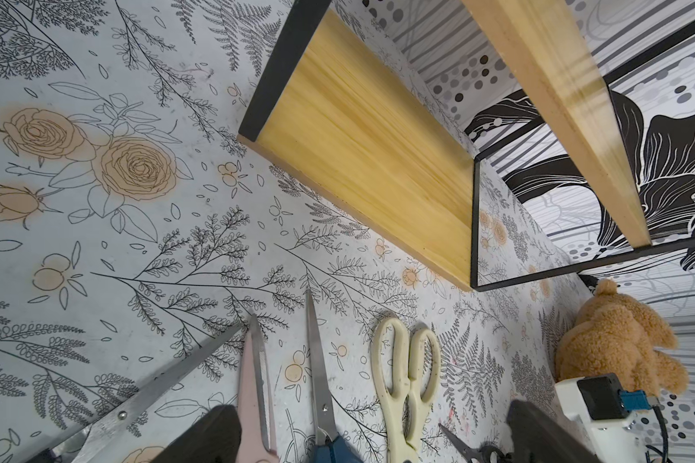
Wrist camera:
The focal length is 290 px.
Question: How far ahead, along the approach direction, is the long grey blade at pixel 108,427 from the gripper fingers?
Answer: 0.027 m

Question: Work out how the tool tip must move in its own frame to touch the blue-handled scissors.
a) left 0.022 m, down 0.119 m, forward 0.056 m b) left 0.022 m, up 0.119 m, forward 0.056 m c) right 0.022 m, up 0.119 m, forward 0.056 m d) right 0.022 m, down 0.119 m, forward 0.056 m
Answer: a

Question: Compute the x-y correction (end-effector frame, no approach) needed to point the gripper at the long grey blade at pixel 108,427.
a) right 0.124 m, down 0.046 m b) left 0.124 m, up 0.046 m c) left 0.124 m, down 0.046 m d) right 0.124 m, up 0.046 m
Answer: c

